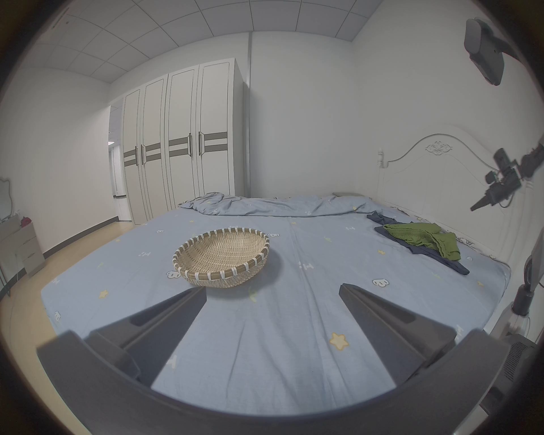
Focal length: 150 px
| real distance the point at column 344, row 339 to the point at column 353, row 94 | 2505 mm. |
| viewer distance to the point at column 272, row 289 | 346 mm. |
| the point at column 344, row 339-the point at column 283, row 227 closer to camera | The point at column 344, row 339. |
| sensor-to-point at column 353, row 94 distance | 1482 mm. |
